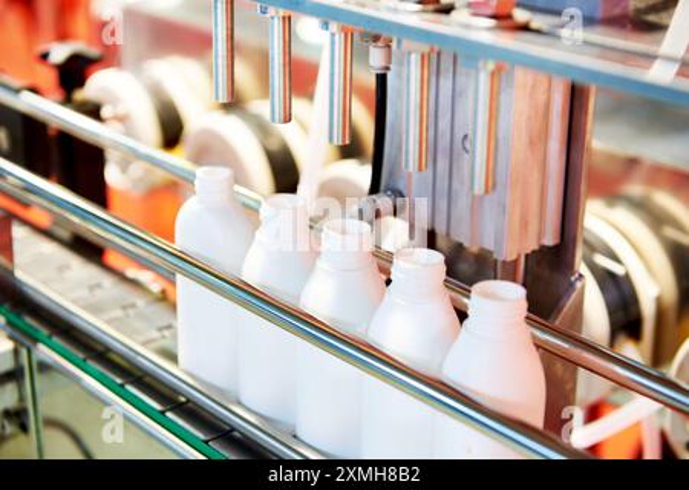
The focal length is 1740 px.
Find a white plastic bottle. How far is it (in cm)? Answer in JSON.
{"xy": [346, 311], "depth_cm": 114.8}
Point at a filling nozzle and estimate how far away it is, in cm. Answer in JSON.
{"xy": [484, 126], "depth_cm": 101.2}
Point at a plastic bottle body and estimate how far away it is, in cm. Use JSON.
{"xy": [264, 336], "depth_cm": 121.6}
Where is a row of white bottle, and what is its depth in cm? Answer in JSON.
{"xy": [357, 314], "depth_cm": 114.9}
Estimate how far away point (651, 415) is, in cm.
151.0
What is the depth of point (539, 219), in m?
1.225
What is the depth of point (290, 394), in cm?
122.8
